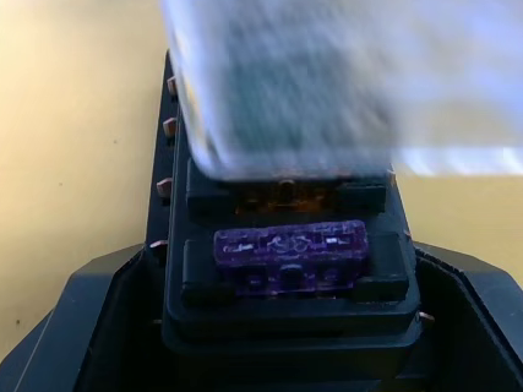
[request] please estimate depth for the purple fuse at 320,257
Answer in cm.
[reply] 6.6
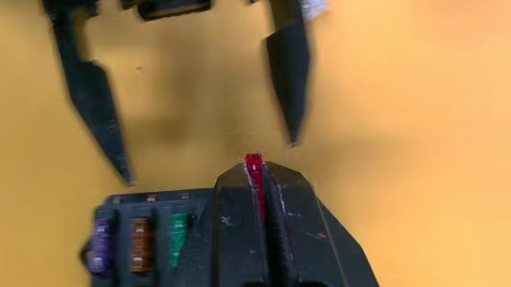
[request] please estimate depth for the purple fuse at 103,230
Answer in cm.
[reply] 14.2
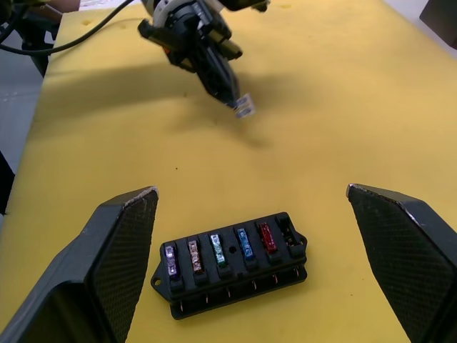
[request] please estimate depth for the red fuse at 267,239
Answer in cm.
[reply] 19.2
